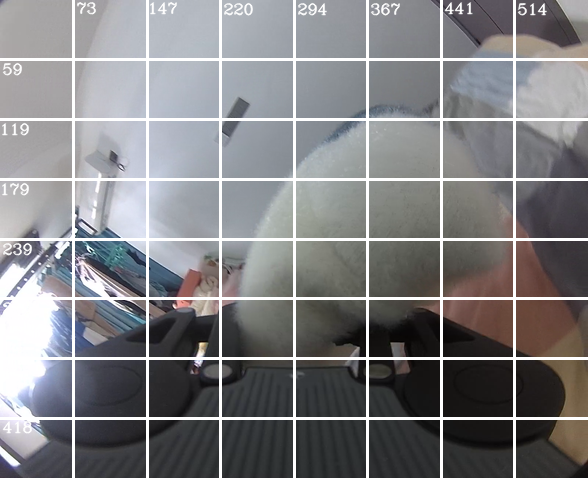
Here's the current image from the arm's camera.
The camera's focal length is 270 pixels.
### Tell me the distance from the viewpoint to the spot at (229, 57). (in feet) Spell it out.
four feet

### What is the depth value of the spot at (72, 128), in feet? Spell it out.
five feet

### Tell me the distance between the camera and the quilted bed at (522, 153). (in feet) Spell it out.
one foot

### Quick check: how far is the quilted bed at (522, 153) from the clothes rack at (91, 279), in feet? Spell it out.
eight feet

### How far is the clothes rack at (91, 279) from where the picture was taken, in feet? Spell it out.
five feet

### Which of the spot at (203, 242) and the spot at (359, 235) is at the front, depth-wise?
the spot at (359, 235)

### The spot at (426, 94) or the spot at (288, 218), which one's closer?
the spot at (288, 218)

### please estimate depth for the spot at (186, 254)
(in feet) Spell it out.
eight feet

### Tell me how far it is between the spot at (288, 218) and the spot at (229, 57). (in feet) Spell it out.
five feet

